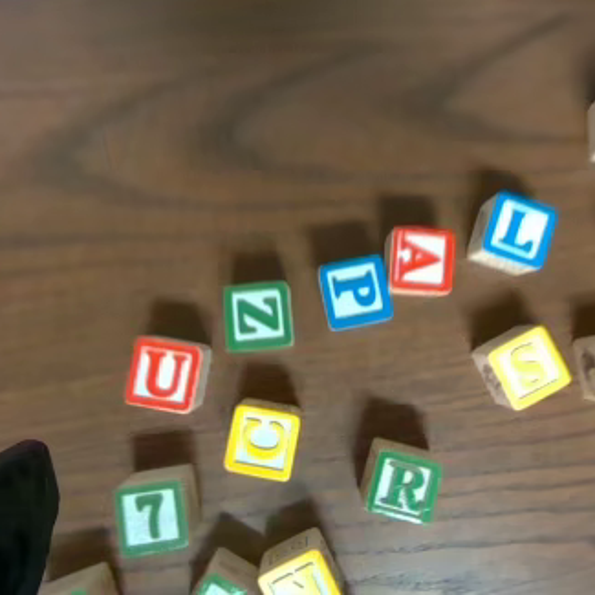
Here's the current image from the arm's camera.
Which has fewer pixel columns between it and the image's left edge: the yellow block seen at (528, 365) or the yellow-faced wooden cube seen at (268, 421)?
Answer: The yellow-faced wooden cube
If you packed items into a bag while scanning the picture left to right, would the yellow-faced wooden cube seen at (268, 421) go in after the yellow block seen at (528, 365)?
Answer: No
